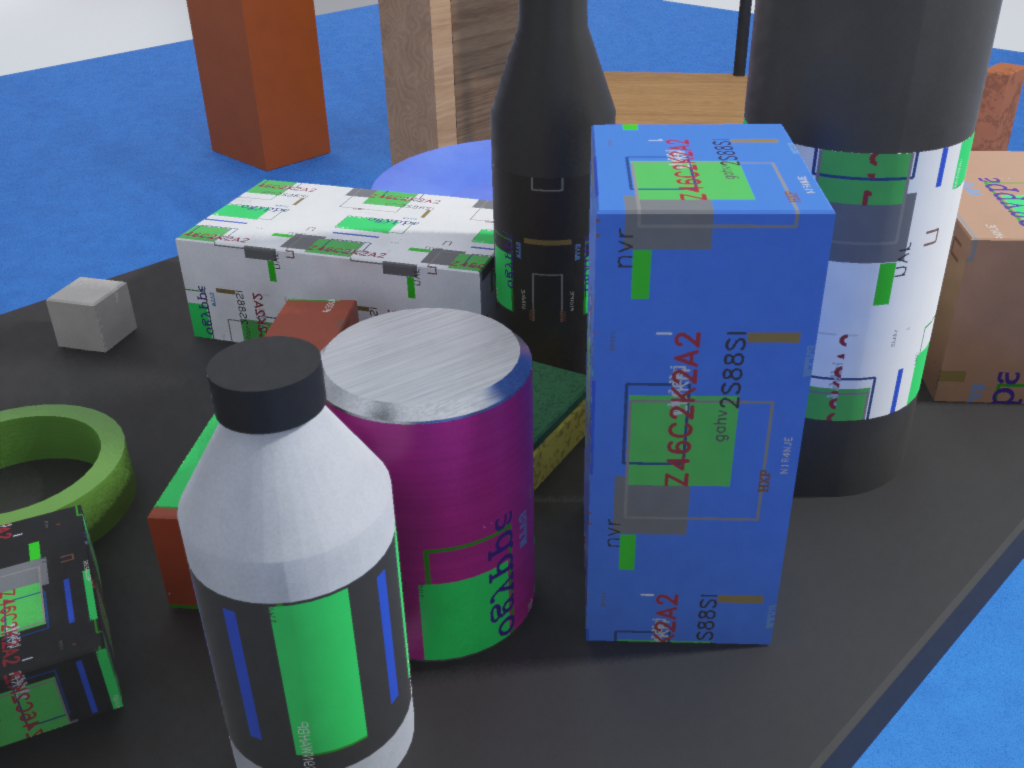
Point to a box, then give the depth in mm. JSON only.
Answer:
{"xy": [335, 255], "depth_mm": 533}

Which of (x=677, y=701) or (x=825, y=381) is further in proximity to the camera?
(x=825, y=381)

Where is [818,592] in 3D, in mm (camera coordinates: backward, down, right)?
(-396, 81, 119)

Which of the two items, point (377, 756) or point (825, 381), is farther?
point (825, 381)

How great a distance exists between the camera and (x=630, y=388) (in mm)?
319

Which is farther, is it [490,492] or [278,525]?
[490,492]

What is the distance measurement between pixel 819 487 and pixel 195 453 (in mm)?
265

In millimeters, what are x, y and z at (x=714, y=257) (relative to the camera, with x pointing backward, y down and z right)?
(-295, -37, 59)

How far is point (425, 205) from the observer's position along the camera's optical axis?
59.3 centimetres

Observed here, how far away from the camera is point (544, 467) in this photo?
45.6 cm

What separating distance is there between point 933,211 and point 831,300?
0.162ft

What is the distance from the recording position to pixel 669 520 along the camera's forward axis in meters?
0.345

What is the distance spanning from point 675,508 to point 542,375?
15.8cm

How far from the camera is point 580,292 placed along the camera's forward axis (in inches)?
19.85

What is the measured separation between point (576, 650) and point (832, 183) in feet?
0.646

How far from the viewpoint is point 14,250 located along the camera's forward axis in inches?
108.66

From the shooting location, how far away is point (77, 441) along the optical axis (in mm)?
477

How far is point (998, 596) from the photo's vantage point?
5.026ft

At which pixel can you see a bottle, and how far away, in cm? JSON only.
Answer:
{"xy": [297, 569], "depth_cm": 26.9}
